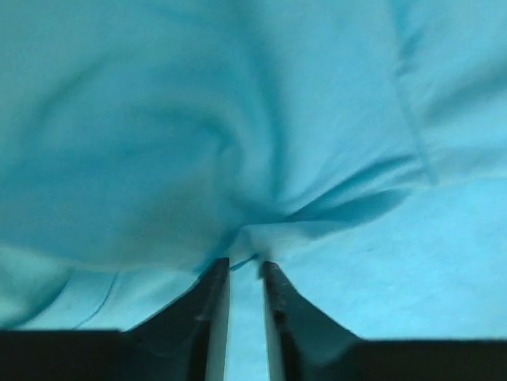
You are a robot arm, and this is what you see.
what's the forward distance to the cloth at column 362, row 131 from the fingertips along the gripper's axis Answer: Approx. 4.3 centimeters.
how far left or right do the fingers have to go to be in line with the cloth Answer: Right: 4.5 centimeters.
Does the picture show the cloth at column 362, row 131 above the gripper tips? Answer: Yes.
